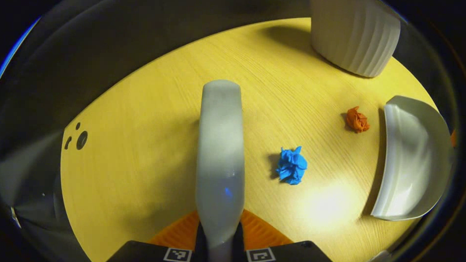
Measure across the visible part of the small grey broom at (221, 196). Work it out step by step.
Physical size ~ 3.6 cm
Endpoints: (195, 196), (244, 196)
Size in pixels = 244 - 195 = 49 px
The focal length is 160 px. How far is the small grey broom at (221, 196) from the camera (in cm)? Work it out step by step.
Distance from the camera = focal length * physical size / size in pixels = 160 * 3.6 / 49 = 11.8 cm
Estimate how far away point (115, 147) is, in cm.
23.7
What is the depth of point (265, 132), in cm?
19.2
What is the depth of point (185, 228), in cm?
10.2
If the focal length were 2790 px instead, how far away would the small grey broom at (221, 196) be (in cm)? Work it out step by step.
Distance from the camera = focal length * physical size / size in pixels = 2790 * 3.6 / 49 = 205.0 cm
